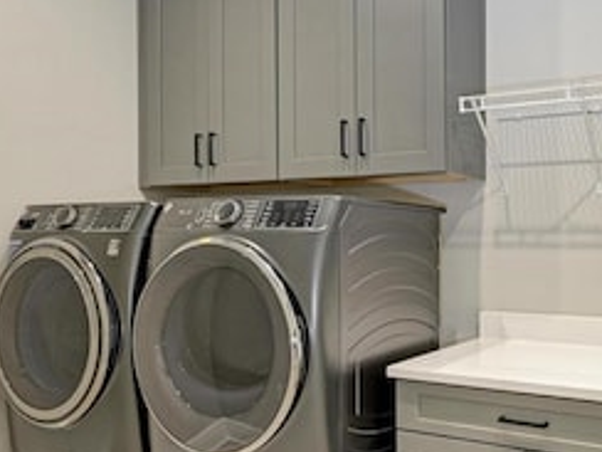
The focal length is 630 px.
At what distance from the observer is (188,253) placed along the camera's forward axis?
1.95m

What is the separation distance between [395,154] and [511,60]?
55 cm

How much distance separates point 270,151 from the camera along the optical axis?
246 cm

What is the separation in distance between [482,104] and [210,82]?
3.69 feet

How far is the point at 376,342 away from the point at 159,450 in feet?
2.40

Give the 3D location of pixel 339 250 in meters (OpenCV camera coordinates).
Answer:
(0.12, 0.07, 1.73)

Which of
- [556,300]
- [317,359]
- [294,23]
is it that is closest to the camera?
[317,359]

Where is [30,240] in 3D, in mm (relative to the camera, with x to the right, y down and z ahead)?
(-807, 52, 2372)

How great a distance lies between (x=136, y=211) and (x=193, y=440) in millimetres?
723

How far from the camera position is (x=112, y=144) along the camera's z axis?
2.92 m

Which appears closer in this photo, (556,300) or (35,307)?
(556,300)

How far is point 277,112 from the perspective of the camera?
2.44m

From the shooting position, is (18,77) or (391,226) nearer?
(391,226)

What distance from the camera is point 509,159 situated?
2136mm

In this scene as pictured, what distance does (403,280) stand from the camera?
2005 mm

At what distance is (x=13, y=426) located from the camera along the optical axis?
8.15ft

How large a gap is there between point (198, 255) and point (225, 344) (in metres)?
0.30

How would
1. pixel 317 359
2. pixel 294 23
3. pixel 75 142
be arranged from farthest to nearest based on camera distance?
pixel 75 142, pixel 294 23, pixel 317 359

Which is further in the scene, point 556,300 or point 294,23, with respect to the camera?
point 294,23

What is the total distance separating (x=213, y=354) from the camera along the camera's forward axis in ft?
6.73

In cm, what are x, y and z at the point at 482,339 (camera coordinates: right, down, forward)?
(64, 40, 214)

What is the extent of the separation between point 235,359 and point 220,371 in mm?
63

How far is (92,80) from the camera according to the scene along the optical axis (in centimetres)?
286
